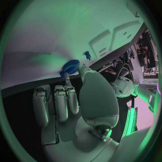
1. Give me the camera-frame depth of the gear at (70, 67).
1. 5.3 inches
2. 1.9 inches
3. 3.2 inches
1
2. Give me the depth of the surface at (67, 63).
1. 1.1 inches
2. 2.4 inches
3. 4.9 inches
3
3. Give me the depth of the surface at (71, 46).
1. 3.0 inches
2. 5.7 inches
1
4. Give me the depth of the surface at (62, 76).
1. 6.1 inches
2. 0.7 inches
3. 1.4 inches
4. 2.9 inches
1
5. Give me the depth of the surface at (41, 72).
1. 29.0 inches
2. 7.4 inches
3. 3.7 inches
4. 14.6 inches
3
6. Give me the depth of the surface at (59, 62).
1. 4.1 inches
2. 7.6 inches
1
